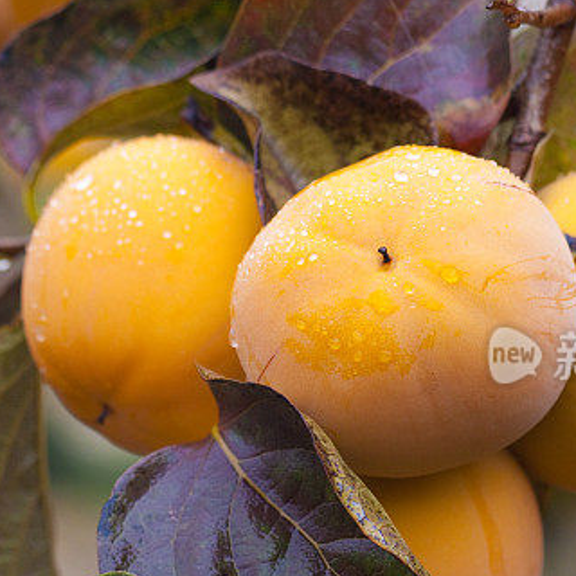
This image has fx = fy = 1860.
The width across the ripe orange persimmon seen at 409,308 works out to 7.3 cm.
